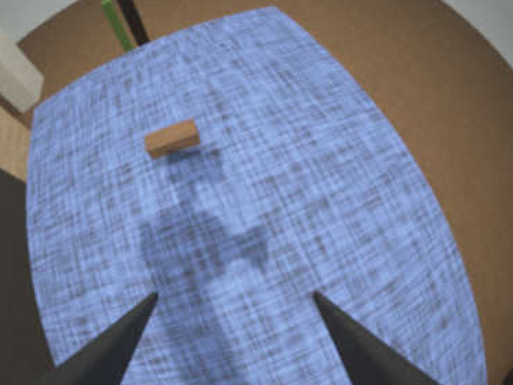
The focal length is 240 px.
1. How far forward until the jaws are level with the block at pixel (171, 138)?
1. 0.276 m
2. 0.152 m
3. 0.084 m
2
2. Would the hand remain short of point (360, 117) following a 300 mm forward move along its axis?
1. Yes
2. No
2
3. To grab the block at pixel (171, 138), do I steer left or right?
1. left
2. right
1
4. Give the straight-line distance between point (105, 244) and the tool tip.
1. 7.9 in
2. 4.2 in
1
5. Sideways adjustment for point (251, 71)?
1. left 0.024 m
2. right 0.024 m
2
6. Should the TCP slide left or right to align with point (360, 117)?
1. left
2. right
2
